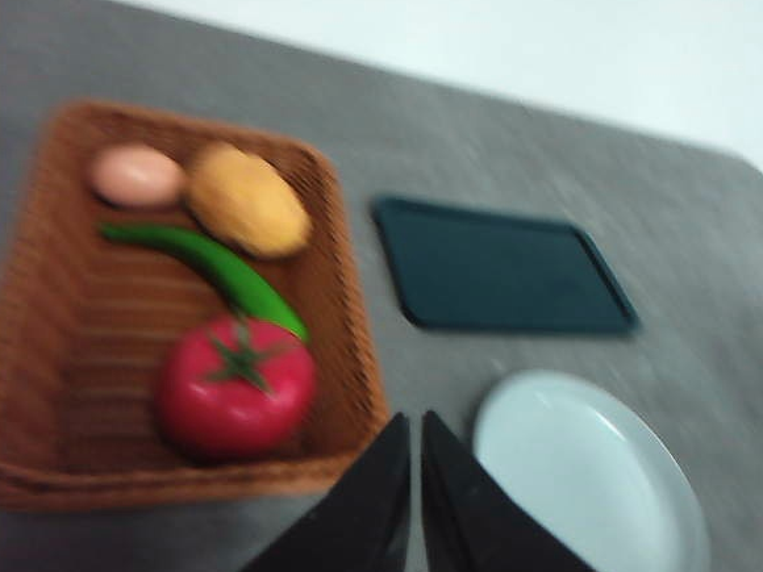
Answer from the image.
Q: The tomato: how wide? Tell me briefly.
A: Close to 8 centimeters.
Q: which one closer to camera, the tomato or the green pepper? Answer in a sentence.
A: The tomato is nearer the lens.
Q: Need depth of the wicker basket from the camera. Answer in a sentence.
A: It's about 36 centimeters away.
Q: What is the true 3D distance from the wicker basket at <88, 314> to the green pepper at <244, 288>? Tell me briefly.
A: roughly 9 centimeters
